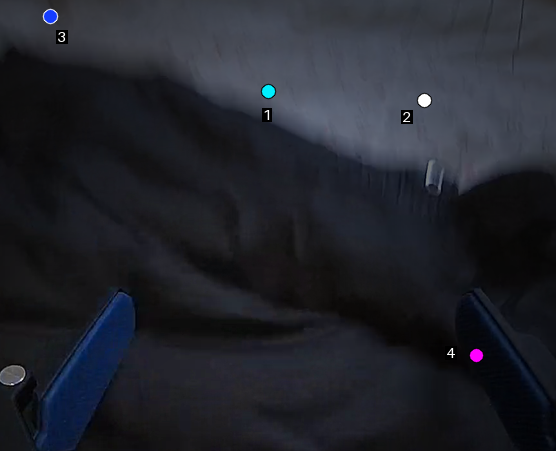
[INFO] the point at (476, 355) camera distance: 9.6 cm
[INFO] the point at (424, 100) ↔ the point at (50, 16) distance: 60.2 cm
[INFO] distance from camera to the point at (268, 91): 39.0 cm
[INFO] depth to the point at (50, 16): 52.1 cm
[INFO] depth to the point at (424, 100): 35.9 cm
